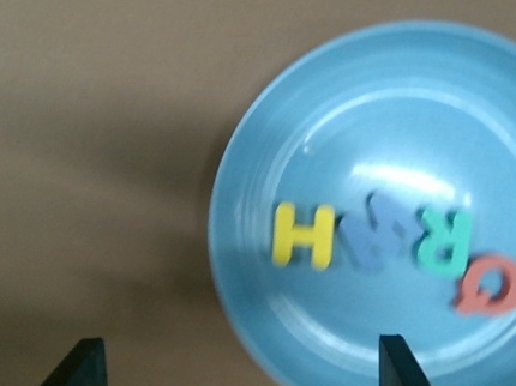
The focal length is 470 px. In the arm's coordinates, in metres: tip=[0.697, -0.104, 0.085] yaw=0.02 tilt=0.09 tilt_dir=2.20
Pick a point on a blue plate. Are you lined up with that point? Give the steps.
Blue plate: at (403, 120)
Where the gripper would land: (258, 285)
Offset right in the picture ≈ 0.076 m
Offset up in the picture ≈ 0.083 m
Picture right, in the arm's axes = (cos(yaw), sin(yaw)) = (cos(0.02), sin(0.02)) = (1.000, 0.020)
Picture up, in the arm's axes = (-sin(yaw), cos(yaw)) = (-0.020, 1.000)
Move = offset right × picture right + offset up × picture up = 0.076 × (1.000, 0.020) + 0.083 × (-0.020, 1.000) = (0.074, 0.085) m
Target = tip + move = (0.697, -0.104) + (0.074, 0.085) = (0.771, -0.019) m
Length of the move = √(0.074² + 0.085²) = 0.113 m
Lined up (within 0.02 m)? 0.113 ≥ 0.02, so no
